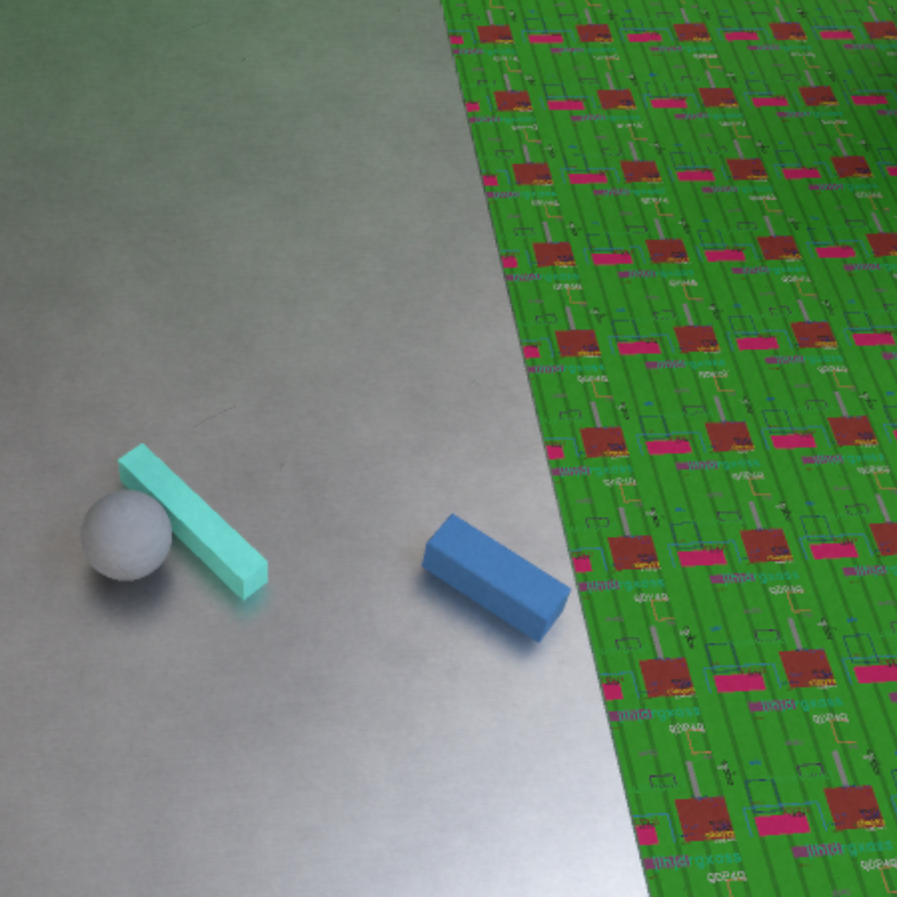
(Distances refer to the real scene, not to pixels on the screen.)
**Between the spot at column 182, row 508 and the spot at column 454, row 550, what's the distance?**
0.12m

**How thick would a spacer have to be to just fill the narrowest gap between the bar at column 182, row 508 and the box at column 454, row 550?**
0.07m

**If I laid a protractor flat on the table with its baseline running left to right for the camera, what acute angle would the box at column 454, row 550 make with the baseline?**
34 deg

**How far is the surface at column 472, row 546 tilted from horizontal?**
0 deg

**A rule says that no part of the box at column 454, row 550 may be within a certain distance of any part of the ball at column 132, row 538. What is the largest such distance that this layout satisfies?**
0.11m

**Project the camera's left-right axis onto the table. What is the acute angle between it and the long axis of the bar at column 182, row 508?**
43 deg

